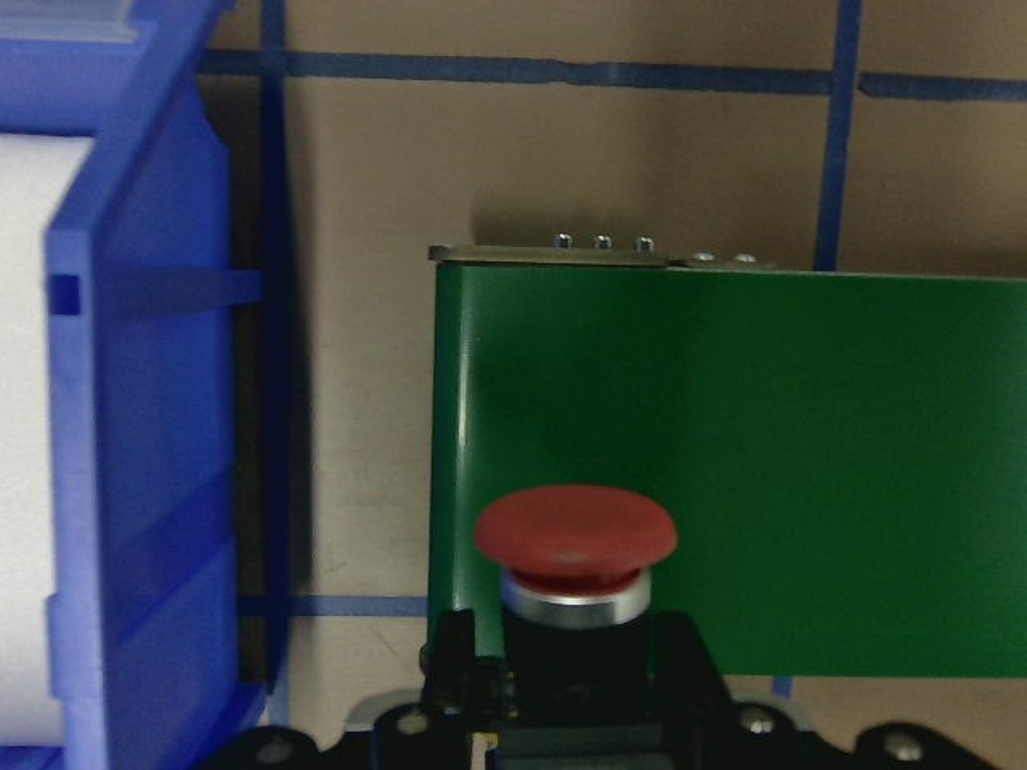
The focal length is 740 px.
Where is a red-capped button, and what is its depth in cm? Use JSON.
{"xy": [568, 538], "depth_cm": 14.9}
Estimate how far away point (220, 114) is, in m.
0.312
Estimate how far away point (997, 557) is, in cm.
27.4
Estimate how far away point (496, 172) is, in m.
0.318
